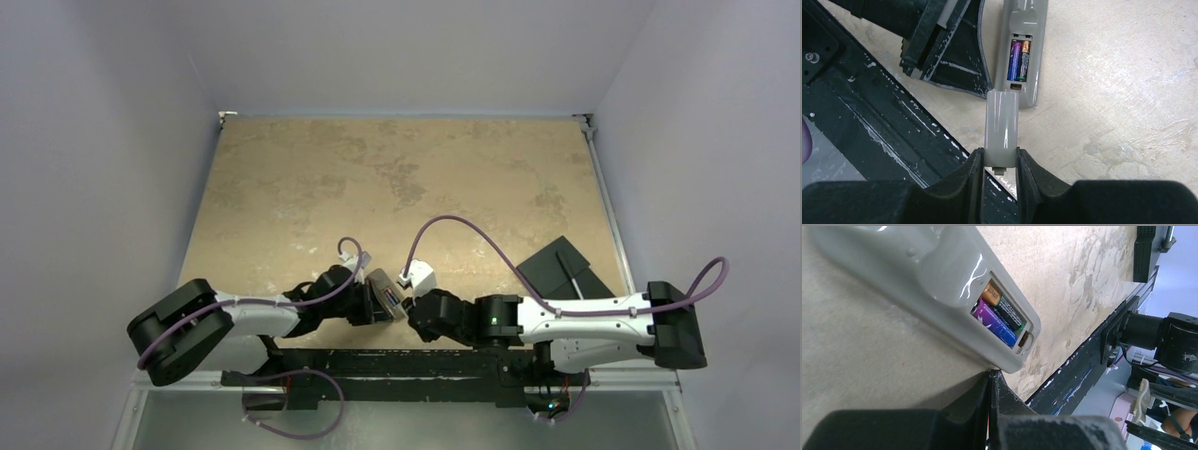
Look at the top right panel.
[request] What's the as-the-crow-flies distance from pixel 989,190 to the black base rail at 872,116 in centimeters? Return JSON.
[reply] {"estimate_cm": 17.1}
[request] So how far away from us is the black base rail at 872,116 in this picture in centimeters? Return JSON.
[reply] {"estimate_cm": 24.9}
[request] Is pixel 932,82 nearer the camera than pixel 1130,94, or is it the reverse? Return JSON.
[reply] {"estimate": "pixel 932,82"}
[request] Range to pixel 838,104 in centimeters? Return JSON.
[reply] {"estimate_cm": 25.1}
